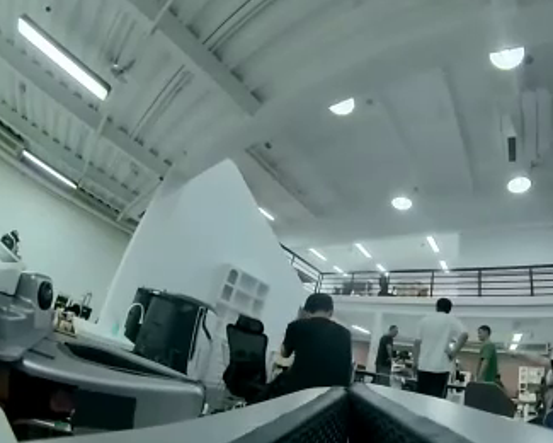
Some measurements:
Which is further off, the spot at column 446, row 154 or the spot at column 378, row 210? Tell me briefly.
Looks like the spot at column 378, row 210.
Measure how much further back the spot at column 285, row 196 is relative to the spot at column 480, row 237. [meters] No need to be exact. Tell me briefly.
Approximately 3.0 meters.
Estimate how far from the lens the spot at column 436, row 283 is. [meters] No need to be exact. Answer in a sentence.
I'd say 5.3 meters.
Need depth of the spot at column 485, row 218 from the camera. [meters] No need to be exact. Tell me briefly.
Around 5.1 meters.
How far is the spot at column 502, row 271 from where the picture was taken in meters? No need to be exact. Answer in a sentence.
That's 4.3 meters.
